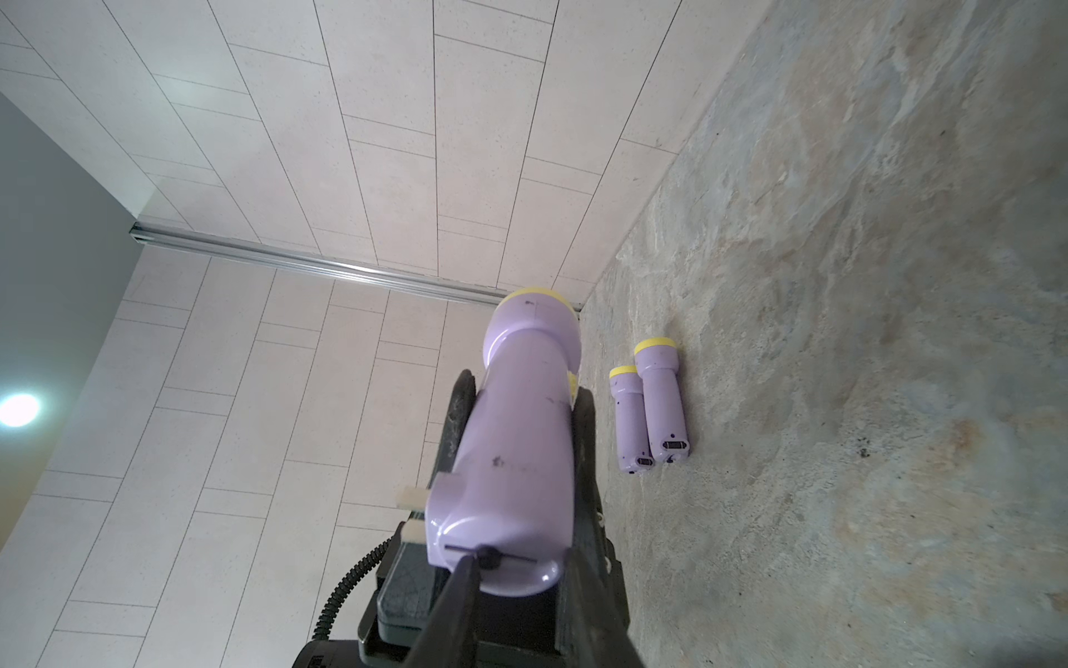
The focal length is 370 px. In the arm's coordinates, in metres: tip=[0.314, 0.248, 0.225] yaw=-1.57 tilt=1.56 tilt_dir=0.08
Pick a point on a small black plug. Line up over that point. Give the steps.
Small black plug: at (489, 556)
Where the gripper would land: (519, 568)
Offset right in the image: about 0.001 m
Offset up in the image: about 0.002 m
Image right, in the arm's axes = (cos(yaw), sin(yaw)) = (cos(-1.57), sin(-1.57)) = (0.001, -1.000)
Image up, in the arm's axes = (-sin(yaw), cos(yaw)) = (1.000, 0.001)
Move = offset right * image right + offset up * image up = 0.001 * (0.001, -1.000) + 0.002 * (1.000, 0.001) = (0.002, -0.001) m
Target = tip + move = (0.314, 0.248) + (0.002, -0.001) = (0.316, 0.247) m
Distance to move = sqrt(0.002^2 + (-0.001)^2) = 0.002 m
Lined up already (within 0.02 m)? 0.002 < 0.02, so yes
